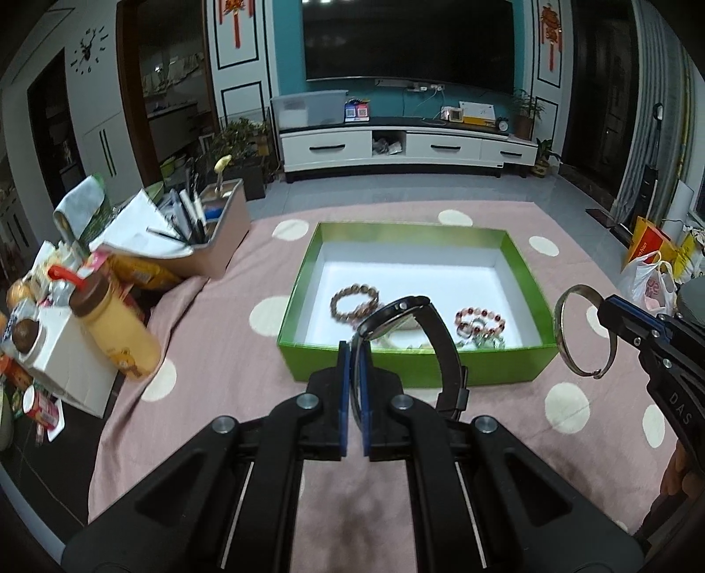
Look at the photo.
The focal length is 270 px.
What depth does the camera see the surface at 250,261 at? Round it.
approx. 0.4 meters
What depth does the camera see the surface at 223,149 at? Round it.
approx. 1.6 meters
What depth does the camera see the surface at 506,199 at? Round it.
approx. 1.6 meters
